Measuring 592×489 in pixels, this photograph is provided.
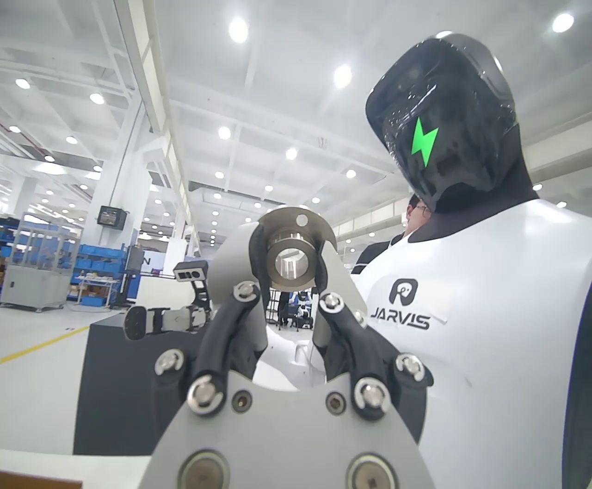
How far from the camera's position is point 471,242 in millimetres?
223

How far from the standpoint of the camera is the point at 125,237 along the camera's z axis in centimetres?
562.1

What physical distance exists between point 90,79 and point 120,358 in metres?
6.296

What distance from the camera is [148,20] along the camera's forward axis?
3370 mm

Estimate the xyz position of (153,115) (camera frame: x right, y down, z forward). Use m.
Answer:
(-3.149, -3.066, 4.973)

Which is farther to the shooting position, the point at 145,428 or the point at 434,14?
the point at 434,14

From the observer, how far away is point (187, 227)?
8494mm

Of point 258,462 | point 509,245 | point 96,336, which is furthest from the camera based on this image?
point 96,336

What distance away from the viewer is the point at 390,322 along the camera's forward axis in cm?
22.7

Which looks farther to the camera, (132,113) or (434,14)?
(132,113)

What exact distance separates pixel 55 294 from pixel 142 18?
5.673 m

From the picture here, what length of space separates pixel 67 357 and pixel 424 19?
7194 mm

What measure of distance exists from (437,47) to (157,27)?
5.483 metres

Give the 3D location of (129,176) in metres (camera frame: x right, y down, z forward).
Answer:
(-4.208, -1.875, 5.681)

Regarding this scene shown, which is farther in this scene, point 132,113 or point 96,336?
point 132,113

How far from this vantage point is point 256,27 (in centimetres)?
360.7

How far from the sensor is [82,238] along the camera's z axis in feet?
16.683

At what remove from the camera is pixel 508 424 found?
13.9 centimetres

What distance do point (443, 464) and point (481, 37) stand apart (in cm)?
579.7

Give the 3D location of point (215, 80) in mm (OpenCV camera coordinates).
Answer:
(-1563, -3568, 4582)

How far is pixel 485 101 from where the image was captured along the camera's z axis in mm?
238

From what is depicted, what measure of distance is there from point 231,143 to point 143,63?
2732 millimetres

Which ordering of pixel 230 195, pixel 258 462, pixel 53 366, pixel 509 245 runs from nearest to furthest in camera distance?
pixel 258 462
pixel 509 245
pixel 53 366
pixel 230 195
